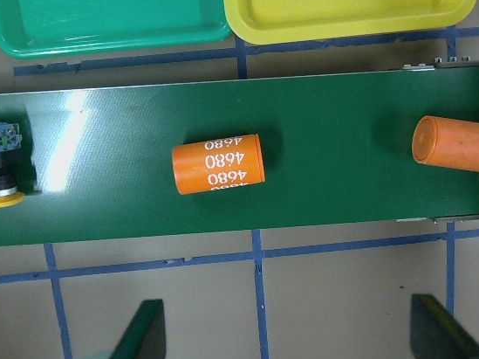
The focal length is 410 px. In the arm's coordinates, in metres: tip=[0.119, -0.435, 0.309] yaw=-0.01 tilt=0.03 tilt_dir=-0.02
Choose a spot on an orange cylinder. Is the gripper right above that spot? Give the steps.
Orange cylinder: at (224, 163)
Spot straight below the gripper: (259, 190)
Gap right in the image ≈ -0.031 m
Gap up in the image ≈ 0.033 m
Image right, in the arm's axes = (cos(yaw), sin(yaw)) = (cos(-0.01), sin(-0.01)) = (1.000, -0.010)
Image up, in the arm's axes = (-sin(yaw), cos(yaw)) = (0.010, 1.000)
Move = gap right * image right + gap up * image up = -0.031 * (1.000, -0.010) + 0.033 * (0.010, 1.000) = (-0.031, 0.033) m
New position = tip + move = (0.119, -0.435) + (-0.031, 0.033) = (0.088, -0.402) m
Length of the move = sqrt((-0.031)^2 + 0.033^2) = 0.045 m
Lined up (within 0.02 m)? 0.045 >= 0.02, so no
